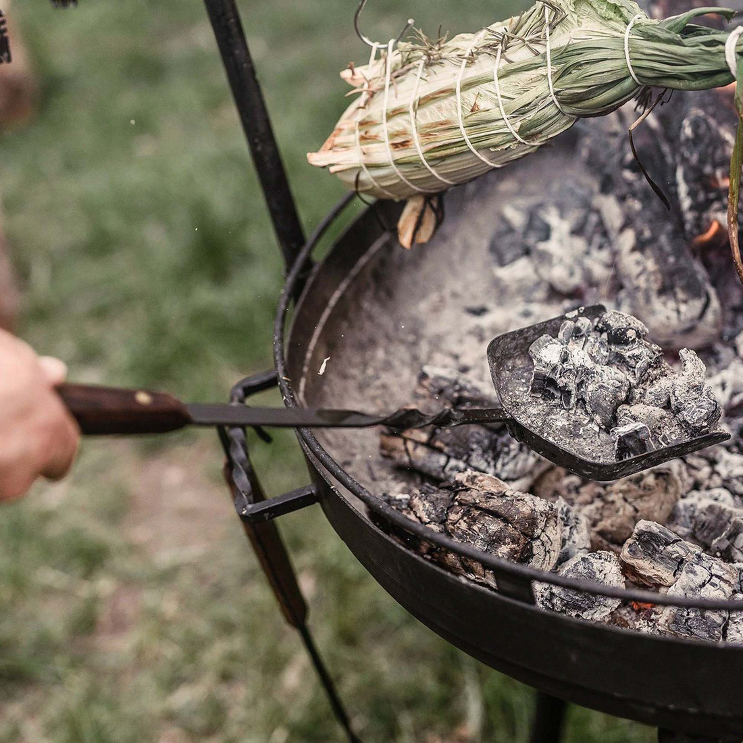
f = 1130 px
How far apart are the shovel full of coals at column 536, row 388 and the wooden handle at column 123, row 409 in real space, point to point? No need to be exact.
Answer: They're about 32 cm apart.
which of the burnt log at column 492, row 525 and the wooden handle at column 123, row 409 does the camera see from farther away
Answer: The burnt log is further.
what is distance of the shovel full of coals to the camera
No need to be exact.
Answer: Estimated at 84 cm.
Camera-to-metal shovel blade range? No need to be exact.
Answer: Somewhere near 82 cm.
